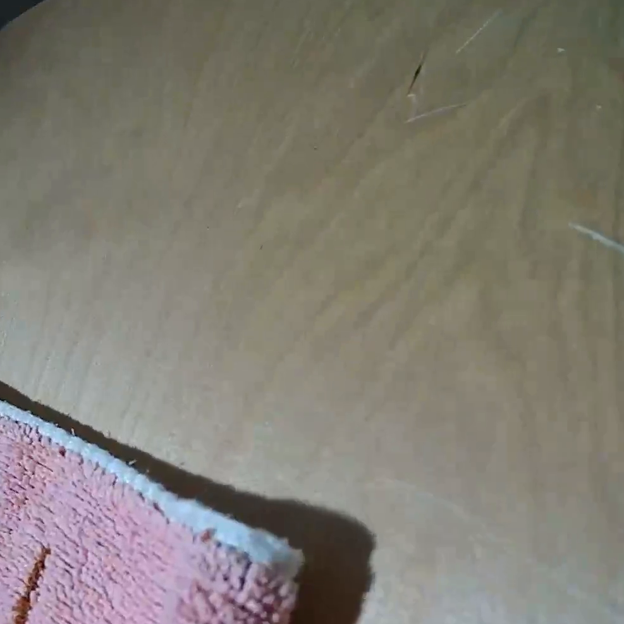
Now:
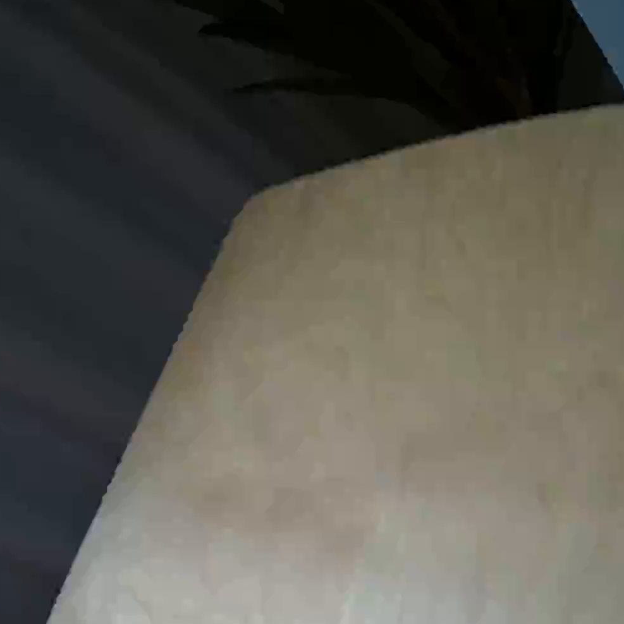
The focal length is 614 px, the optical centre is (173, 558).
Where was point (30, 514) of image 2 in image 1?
out of view
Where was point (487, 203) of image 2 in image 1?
[115, 13]
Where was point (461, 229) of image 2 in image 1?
[95, 38]
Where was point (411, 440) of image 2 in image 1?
[29, 218]
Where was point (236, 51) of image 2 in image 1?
out of view
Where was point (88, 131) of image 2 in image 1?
out of view
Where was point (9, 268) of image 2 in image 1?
out of view
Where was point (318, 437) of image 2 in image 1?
out of view
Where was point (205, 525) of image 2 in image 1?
out of view
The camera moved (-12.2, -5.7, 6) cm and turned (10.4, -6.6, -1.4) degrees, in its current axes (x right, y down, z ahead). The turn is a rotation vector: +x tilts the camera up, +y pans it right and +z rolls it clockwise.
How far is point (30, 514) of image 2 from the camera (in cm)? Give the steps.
Match in image 1: out of view, so can't triangulate
Depth by eye: about 94.1 cm
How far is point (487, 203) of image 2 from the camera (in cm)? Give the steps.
Match in image 1: (115, 13)
Lens distortion: too large to triangulate
Depth by eye: about 23.8 cm
